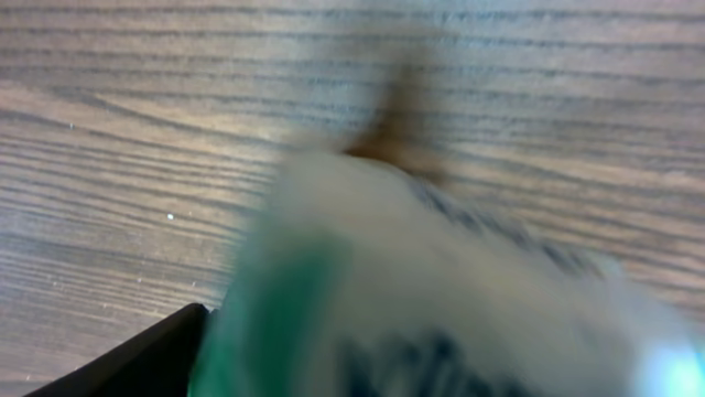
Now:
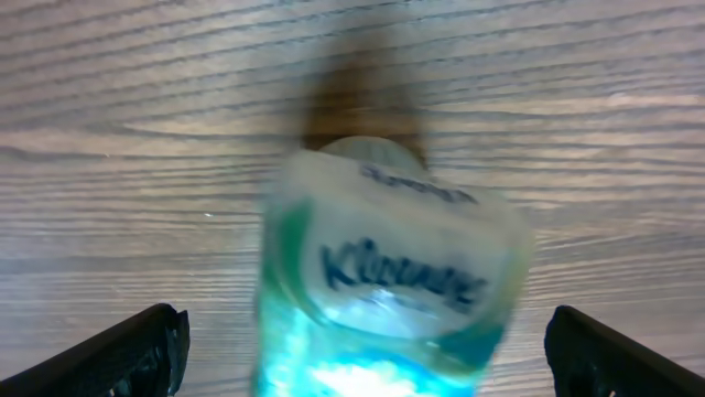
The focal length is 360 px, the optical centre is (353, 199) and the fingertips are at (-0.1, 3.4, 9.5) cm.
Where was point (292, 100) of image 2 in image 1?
[291, 105]
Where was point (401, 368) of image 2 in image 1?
out of view
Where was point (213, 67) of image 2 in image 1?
[208, 50]
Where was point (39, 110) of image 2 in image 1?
[5, 60]
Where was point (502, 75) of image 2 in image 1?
[541, 123]
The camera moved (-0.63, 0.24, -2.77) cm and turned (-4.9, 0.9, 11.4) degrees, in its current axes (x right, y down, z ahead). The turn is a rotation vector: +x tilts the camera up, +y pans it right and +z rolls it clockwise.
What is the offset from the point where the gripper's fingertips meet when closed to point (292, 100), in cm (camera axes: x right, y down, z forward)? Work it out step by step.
Match in image 1: (291, 105)
Lens distortion: small
Without the rotation = (291, 105) rotated by (4.9, -0.9, -11.4) degrees = (263, 86)
Parallax in x = 263 - 292 = -29 px
Pixels from centre = 263 - 353 = -90 px
Depth = (focal length * move right - pixels from centre * move ahead) / parallax = (360 * (-0.63) - (-90) * (-2.77)) / (-29) = (-226.8 - 249.3) / (-29) = -476.1 / (-29) = 16.4 cm
Right of the camera = (x - centre x) * depth / focal length = (292 - 353) * 16.4 / 360 = -2.8 cm
Down from the camera = (y - centre y) * depth / focal length = (100 - 199) * 16.4 / 360 = -4.5 cm
From the fingertips = (right, down, depth) - fingertips = (-2.8, -4.5, 16.4) - (-0.1, 3.4, 9.5) = (-2.7, -7.9, 6.9) cm
Would the fingertips close on that exact spot? no
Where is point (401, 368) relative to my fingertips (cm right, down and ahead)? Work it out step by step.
Match in image 1: out of view, so can't triangulate
Depth: about 9.8 cm
Right of the camera = (x - centre x) * depth / focal length = (401 - 353) * 9.8 / 360 = 1.3 cm
Down from the camera = (y - centre y) * depth / focal length = (368 - 199) * 9.8 / 360 = 4.6 cm
From the fingertips = (right, down, depth) - fingertips = (1.3, 4.6, 9.8) - (-0.1, 3.4, 9.5) = (1.4, 1.2, 0.3) cm
Would the fingertips close on that exact spot? maybe
